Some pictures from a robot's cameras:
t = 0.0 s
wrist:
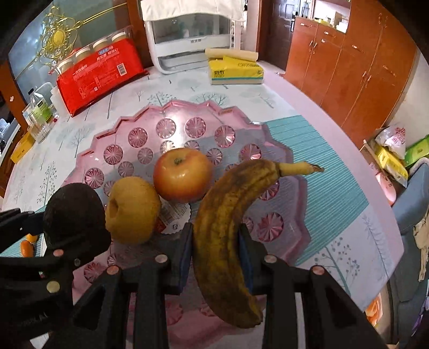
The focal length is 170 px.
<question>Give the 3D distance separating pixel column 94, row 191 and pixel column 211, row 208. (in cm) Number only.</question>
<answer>9.1</answer>
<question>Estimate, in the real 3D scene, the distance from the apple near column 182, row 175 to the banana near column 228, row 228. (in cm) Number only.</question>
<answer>7.5</answer>
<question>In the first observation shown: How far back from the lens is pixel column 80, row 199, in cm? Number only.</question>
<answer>8.5</answer>
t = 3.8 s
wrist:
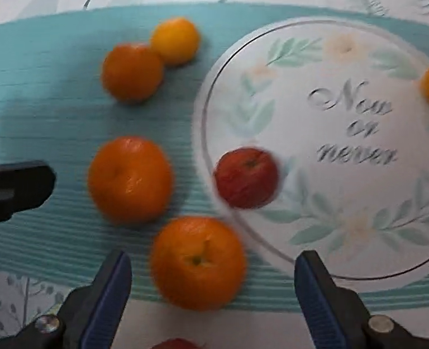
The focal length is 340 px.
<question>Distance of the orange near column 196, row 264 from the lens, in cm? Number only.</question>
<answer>14.0</answer>
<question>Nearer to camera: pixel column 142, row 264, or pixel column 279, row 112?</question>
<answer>pixel column 142, row 264</answer>
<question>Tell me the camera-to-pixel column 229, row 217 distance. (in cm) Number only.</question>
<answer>18.5</answer>
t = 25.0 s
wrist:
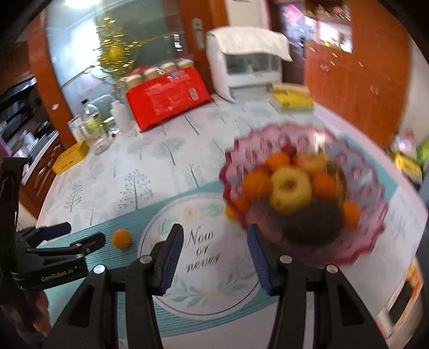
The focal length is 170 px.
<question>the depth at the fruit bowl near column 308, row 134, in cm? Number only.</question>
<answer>28.3</answer>
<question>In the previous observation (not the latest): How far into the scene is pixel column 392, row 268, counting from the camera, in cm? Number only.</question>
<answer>16.6</answer>
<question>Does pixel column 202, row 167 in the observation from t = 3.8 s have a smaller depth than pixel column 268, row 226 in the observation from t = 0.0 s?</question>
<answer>no</answer>
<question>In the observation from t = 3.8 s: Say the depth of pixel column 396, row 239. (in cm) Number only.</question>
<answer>17.2</answer>
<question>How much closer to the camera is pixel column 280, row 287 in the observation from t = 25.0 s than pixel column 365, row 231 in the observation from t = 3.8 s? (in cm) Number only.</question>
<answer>11.4</answer>
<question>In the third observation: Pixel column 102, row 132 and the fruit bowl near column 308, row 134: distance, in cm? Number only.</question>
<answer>61.3</answer>
